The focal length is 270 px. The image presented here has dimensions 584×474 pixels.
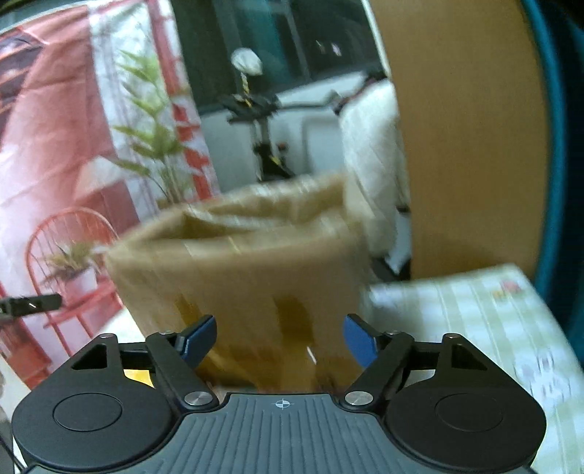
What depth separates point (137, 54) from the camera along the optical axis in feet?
2.637

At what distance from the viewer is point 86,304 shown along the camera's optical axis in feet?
2.789

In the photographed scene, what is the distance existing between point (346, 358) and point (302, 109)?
1.442 meters

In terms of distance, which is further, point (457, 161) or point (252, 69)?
point (252, 69)

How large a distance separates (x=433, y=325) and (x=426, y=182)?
33.1cm

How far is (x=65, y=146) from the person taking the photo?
710 mm

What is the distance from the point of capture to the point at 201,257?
0.691 ft

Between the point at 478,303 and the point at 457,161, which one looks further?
the point at 457,161

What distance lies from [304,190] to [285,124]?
1277 millimetres

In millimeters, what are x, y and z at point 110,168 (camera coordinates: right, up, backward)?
(-694, 346, -867)

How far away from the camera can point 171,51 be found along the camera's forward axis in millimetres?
909

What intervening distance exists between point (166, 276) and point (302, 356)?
0.487 feet

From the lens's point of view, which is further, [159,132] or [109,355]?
[159,132]

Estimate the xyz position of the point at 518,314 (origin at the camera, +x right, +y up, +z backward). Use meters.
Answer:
(0.368, -0.093, -0.309)

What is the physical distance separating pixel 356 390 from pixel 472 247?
0.602 metres

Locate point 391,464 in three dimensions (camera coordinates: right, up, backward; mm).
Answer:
(19, -38, -36)

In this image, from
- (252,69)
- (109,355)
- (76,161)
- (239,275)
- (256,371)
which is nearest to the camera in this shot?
(109,355)

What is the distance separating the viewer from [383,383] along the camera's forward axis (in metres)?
0.063

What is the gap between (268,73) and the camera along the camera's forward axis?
1530 mm

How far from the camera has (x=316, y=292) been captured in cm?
21.2

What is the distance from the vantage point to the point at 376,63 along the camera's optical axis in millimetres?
1081

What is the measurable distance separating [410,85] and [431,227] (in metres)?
0.327

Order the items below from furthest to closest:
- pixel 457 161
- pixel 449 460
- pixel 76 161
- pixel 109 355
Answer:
pixel 76 161
pixel 457 161
pixel 109 355
pixel 449 460
